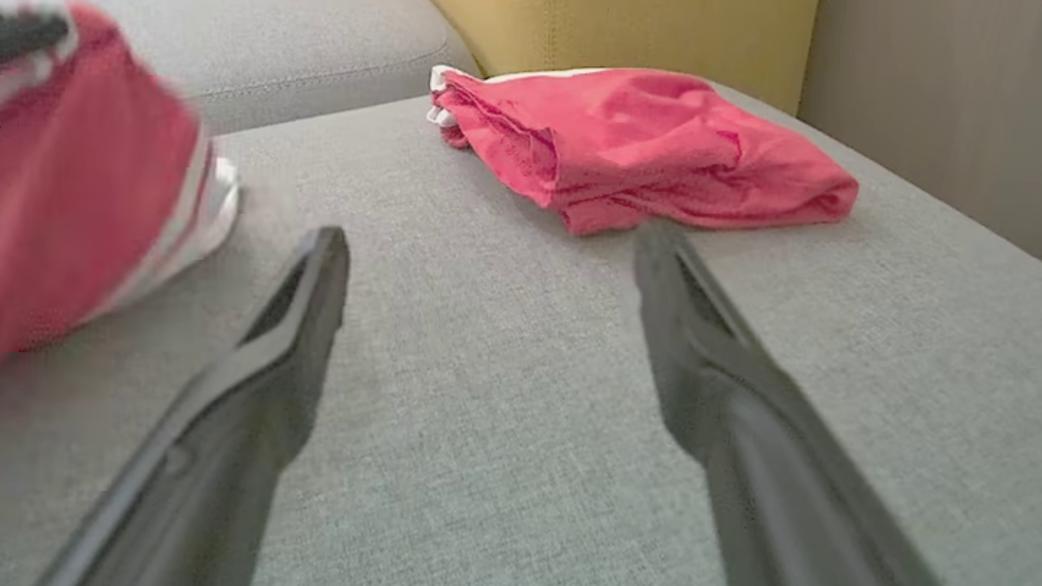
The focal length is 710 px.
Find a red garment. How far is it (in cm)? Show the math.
Pixel: (728, 173)
Edge pixels: (475, 150), (825, 155)
Size in pixels = √((825 - 475)² + (155 - 150)²) = 350 px
Physical size ≈ 16.0 cm
Depth = focal length · physical size / size in pixels = 710 · 16.0 / 350 = 32.5 cm
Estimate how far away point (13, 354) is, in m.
0.264
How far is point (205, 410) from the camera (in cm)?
7.5
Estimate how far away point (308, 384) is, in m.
0.087
